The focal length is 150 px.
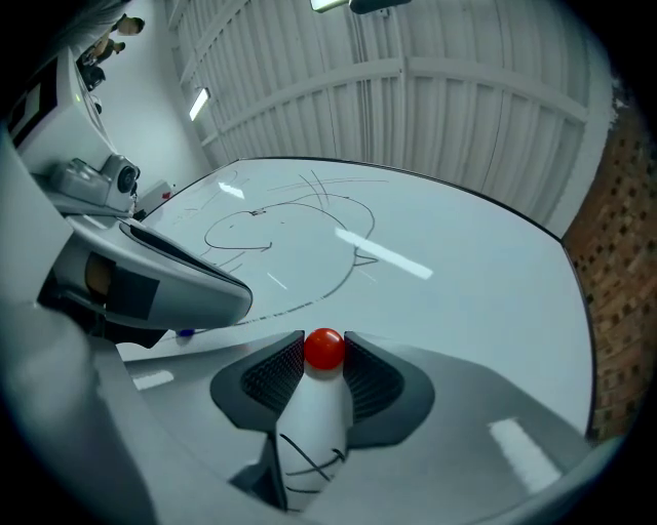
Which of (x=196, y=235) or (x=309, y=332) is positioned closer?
(x=309, y=332)

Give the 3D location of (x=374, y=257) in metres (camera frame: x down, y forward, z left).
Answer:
(-0.001, 0.157, -0.048)

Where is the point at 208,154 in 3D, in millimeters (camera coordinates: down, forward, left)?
(-2499, 2724, 2825)

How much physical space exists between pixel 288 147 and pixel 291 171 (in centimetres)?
188.7

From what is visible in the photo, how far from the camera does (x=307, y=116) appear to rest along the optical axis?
4.296 ft

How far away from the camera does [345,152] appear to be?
1407 millimetres

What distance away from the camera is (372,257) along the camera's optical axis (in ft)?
0.52

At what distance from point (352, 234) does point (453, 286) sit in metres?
0.12

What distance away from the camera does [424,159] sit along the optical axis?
3.474ft

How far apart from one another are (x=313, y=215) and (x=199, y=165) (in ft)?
14.07

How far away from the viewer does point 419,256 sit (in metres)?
0.15

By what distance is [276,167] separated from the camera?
40.8 cm

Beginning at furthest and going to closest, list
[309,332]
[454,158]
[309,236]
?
[454,158]
[309,236]
[309,332]

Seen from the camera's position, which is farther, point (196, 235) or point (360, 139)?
point (360, 139)

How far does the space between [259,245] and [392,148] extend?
1.51 meters

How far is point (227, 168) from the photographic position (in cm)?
53.4

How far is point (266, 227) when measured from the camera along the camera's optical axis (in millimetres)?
212

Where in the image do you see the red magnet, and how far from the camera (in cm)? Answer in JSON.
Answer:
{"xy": [324, 349], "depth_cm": 9.9}
